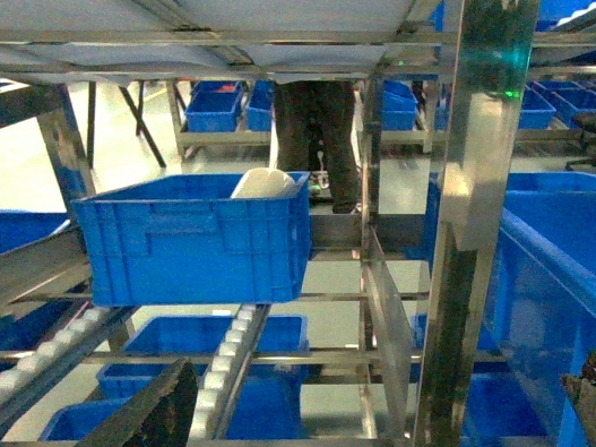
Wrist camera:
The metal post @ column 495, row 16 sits 19.7 cm from the gripper's fingertips.
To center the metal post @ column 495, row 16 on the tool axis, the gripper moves 6.2 cm right and 6.4 cm up.
